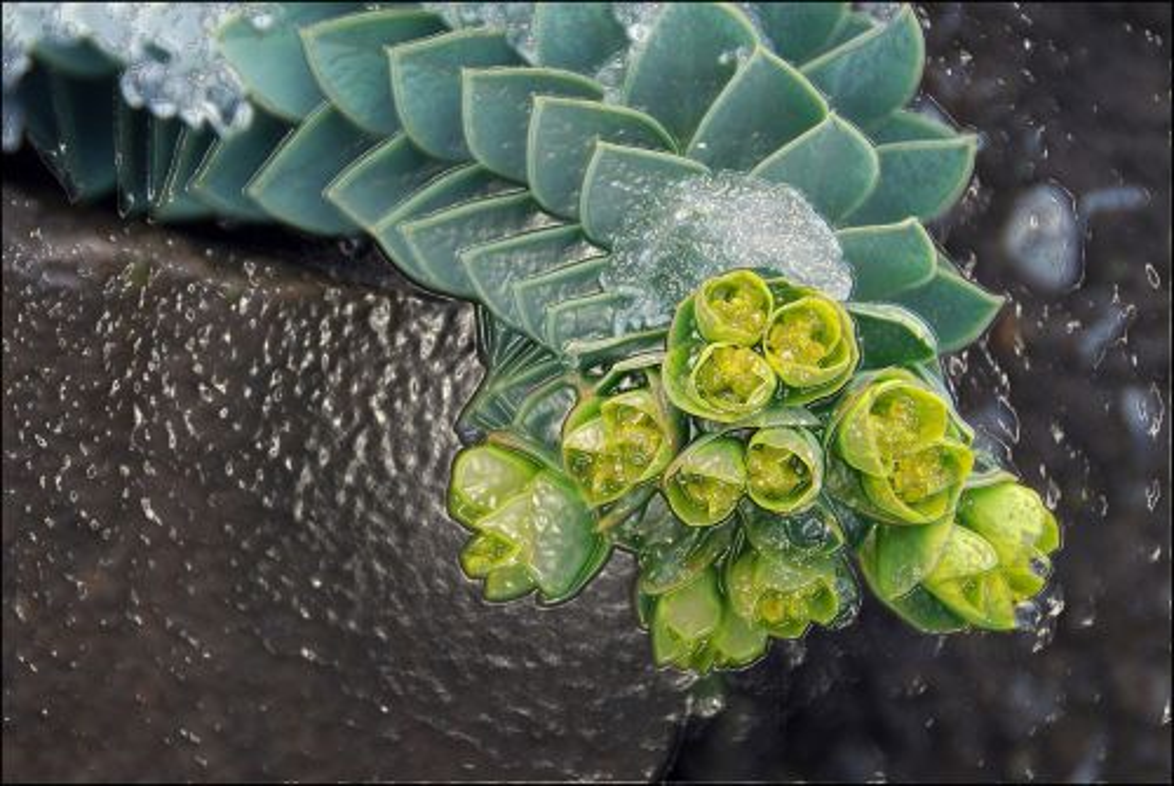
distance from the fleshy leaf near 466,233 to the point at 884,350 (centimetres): 5.0
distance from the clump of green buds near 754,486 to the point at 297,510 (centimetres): 8.8
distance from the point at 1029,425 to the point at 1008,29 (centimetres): 5.1
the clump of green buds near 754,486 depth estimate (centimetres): 20.0
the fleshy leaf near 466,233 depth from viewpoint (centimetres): 24.1
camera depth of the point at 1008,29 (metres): 0.292
